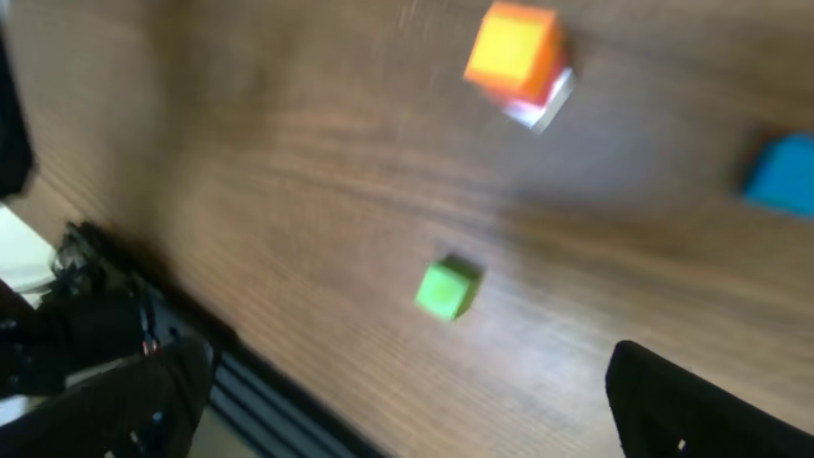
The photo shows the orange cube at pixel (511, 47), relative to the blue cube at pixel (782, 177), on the left.
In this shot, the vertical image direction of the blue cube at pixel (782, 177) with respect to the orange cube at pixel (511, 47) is down.
